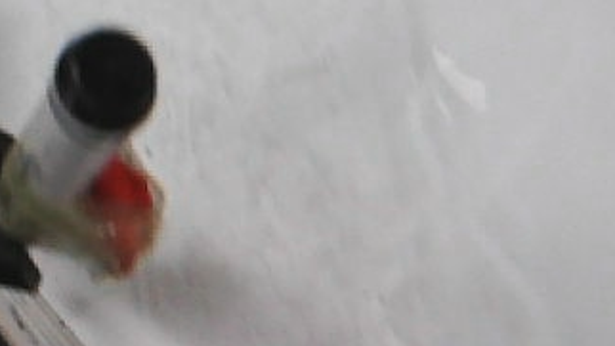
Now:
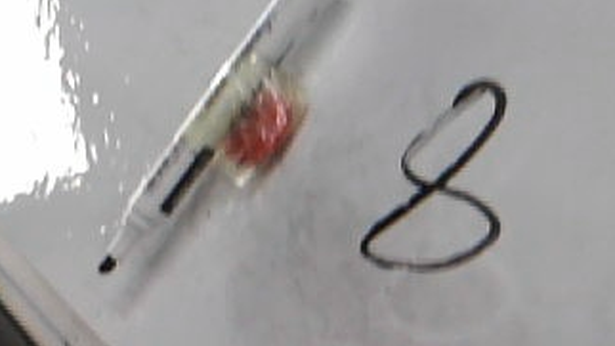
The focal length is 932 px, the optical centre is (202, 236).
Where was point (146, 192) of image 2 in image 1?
hidden
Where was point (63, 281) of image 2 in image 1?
out of view
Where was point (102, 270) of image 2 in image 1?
hidden
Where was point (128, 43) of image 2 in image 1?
out of view
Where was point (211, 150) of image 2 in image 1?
hidden
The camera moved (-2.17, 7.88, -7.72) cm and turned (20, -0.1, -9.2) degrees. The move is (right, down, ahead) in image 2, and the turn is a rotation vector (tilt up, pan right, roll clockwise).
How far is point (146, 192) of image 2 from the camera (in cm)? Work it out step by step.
Match in image 1: hidden, so can't triangulate
Depth ≈ 35.5 cm
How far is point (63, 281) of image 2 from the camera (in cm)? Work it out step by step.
Match in image 1: out of view, so can't triangulate
Depth ≈ 39.1 cm
